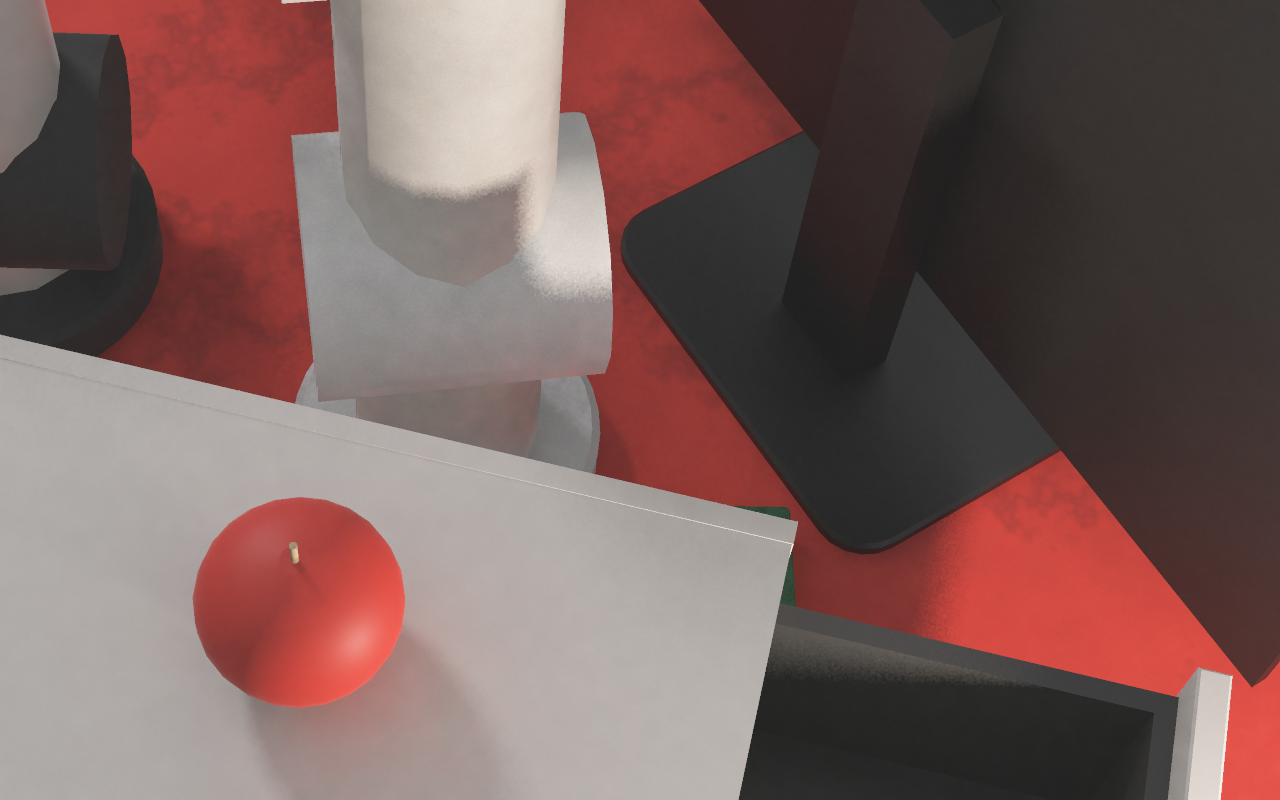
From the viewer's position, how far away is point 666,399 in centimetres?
112.4

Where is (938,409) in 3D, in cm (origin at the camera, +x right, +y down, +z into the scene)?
(14.7, 0.5, 112.2)

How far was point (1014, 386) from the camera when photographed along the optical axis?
3.387 ft

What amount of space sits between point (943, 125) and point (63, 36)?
0.398m

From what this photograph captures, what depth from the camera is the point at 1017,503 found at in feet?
3.644

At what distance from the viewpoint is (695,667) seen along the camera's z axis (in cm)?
75.2

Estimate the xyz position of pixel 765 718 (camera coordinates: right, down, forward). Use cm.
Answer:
(4.8, 12.2, 87.3)

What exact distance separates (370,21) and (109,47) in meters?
0.291

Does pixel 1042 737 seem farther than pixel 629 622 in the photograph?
Yes

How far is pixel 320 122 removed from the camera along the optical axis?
1.189m

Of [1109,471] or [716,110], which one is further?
[716,110]

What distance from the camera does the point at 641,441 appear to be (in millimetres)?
1111

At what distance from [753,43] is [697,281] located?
124 mm

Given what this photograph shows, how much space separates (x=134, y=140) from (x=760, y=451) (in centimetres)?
36.2

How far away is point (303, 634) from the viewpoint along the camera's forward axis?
68.8 cm

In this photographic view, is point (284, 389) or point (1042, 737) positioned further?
point (284, 389)

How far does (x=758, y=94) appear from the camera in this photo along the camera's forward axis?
48.06 inches
